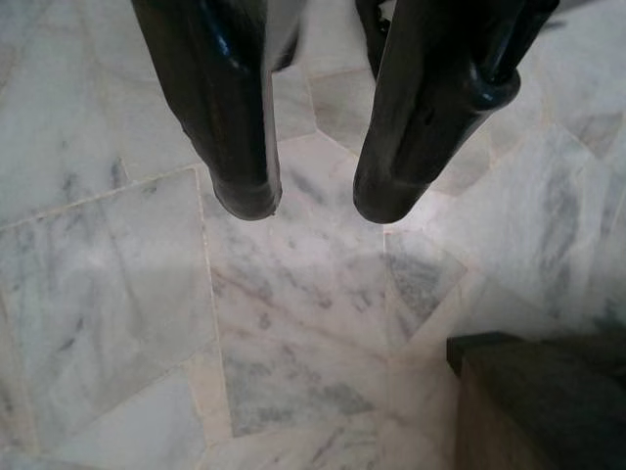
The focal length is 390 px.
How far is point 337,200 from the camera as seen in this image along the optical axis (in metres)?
0.671

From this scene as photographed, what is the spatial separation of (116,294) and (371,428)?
1.791ft

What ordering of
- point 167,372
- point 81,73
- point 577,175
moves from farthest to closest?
1. point 577,175
2. point 167,372
3. point 81,73

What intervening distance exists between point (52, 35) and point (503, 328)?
0.941m

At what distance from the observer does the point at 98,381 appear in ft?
2.119

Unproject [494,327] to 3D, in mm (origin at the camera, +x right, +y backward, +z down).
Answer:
(367, -790, 194)

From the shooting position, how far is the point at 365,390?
2.468 ft

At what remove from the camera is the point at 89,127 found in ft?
1.906

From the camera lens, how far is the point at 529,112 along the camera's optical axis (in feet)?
2.347

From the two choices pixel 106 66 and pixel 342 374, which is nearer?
pixel 106 66

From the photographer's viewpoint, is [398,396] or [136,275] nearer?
[136,275]

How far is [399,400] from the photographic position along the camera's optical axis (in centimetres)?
77.7

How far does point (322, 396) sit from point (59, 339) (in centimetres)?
46.5

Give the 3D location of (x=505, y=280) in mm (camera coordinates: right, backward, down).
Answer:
(381, -772, 96)

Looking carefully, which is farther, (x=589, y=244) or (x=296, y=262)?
(x=589, y=244)

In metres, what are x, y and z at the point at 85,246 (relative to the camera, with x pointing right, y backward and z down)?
(-0.365, -0.608, 0.021)

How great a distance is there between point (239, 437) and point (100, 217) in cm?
46.1

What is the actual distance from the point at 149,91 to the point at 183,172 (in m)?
0.132

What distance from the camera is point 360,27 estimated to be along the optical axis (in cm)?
62.8

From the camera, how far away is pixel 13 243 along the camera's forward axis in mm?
587

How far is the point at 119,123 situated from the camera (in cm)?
58.8

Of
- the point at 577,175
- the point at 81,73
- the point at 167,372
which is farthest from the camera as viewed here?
the point at 577,175

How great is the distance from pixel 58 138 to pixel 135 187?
129 millimetres
